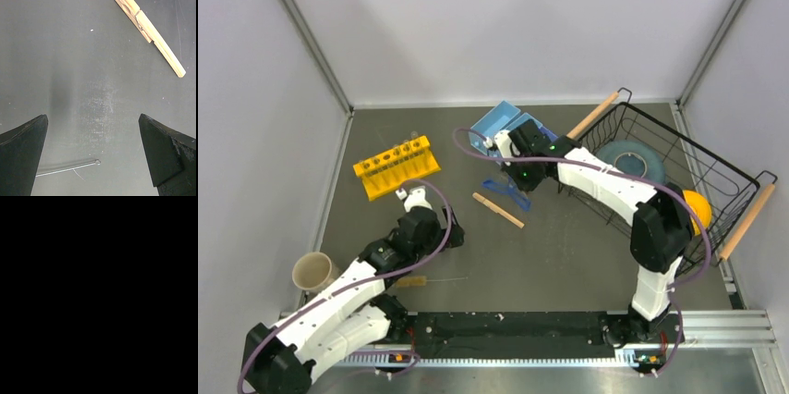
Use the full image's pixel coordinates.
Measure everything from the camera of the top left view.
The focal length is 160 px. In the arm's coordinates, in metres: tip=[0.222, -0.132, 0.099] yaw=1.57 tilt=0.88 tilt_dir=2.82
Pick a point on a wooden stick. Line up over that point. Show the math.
Wooden stick: pixel (150, 34)
Spot straight below the gripper: (72, 109)
Gap right in the image ≈ 0.122 m
Gap up in the image ≈ 0.112 m
Image right, in the arm's axes = (cos(yaw), sin(yaw)) = (cos(1.57), sin(1.57)) = (0.001, 1.000)
Image up, in the arm's axes = (-sin(yaw), cos(yaw)) = (-1.000, 0.001)
Move = gap right · image right + gap up · image up = 0.122 · (0.001, 1.000) + 0.112 · (-1.000, 0.001) = (-0.112, 0.122) m
New position = tip + move = (0.222, -0.132) + (-0.112, 0.122) = (0.110, -0.010) m
Distance to move = √((-0.112)² + 0.122²) = 0.166 m
Already lined up (within 0.02 m)? 0.166 ≥ 0.02, so no
